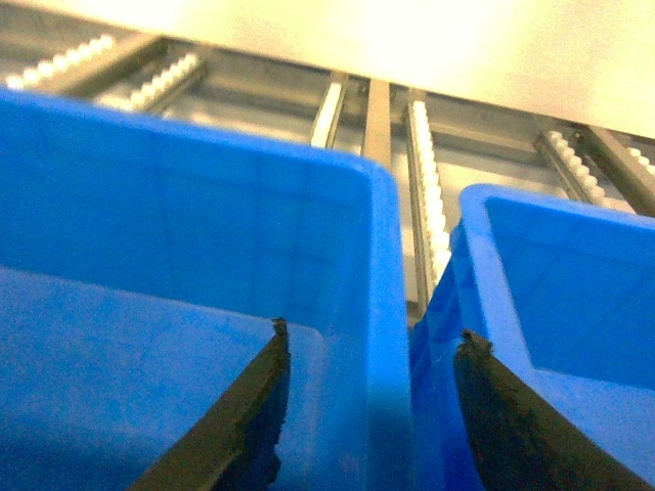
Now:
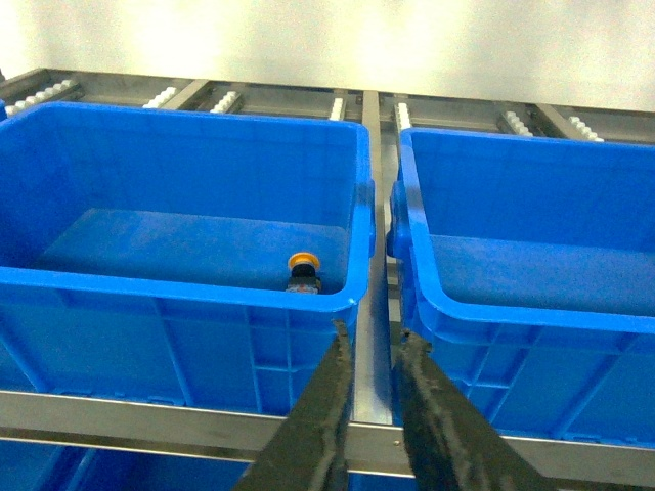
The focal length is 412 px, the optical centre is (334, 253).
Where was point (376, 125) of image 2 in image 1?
[384, 132]
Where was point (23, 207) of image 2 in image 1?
out of view
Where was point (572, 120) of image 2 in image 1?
[632, 152]
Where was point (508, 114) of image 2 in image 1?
[552, 134]
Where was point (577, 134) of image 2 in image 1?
[652, 177]
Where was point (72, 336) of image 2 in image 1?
out of view
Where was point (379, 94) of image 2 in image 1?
[390, 87]
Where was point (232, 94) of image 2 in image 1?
[192, 59]
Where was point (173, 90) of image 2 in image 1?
[110, 41]
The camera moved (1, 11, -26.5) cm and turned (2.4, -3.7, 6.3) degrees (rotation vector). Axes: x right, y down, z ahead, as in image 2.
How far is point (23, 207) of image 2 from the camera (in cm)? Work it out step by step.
Same point in image 1: out of view, so can't triangulate
Depth by eye ~ 50.3 cm
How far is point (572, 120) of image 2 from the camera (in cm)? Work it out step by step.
Same point in image 1: (632, 152)
Lens distortion: small
Without the rotation = (632, 152) rotated by (-2.4, 3.7, -6.3) degrees = (658, 131)
Shift in x = 658 - 572 = 86 px
Pixels from centre = 658 - 334 = 324 px
Depth = (focal length * move right - pixels from centre * move ahead) / shift = (412 * 1 - 324 * (-26.5)) / 86 = (412 - (-8586)) / 86 = 8998 / 86 = 104.6 cm
